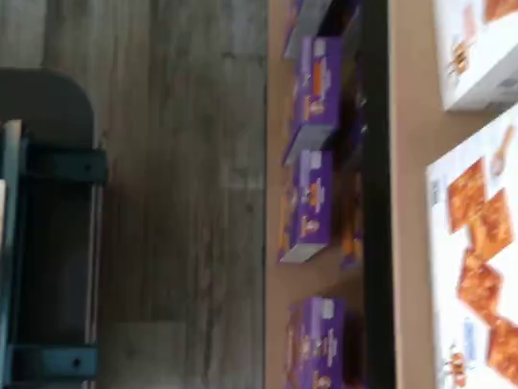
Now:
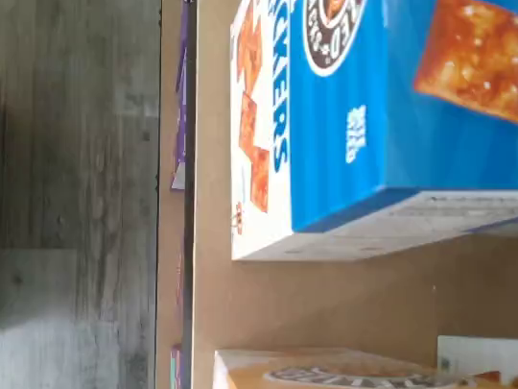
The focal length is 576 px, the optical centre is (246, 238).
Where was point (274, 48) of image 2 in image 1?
out of view
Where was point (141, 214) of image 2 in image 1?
[246, 286]
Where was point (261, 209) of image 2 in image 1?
[514, 385]
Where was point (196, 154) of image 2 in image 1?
[396, 293]
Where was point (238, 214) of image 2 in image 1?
[456, 365]
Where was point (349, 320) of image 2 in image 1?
out of view
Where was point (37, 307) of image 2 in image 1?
[149, 379]
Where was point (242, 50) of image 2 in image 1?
[460, 205]
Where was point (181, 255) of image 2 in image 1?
[293, 332]
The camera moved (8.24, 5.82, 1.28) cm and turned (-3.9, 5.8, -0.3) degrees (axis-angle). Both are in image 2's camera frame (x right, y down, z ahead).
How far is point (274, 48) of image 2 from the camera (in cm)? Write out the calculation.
Match in image 1: out of view, so can't triangulate
Estimated depth: about 22.9 cm
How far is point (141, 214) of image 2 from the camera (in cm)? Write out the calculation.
Match in image 1: (246, 286)
Lens distortion: small
With the camera's turn undone = (246, 286) rotated by (3.9, -5.8, 0.3) degrees = (187, 247)
Shift in x = 187 - 141 = 46 px
Pixels from centre = 187 - 246 = -59 px
Depth = (focal length * move right - pixels from centre * move ahead) / shift = (576 * 8.24 - (-59) * 1.28) / 46 = (4746.24 - (-75.52)) / 46 = 4821.76 / 46 = 104.8 cm
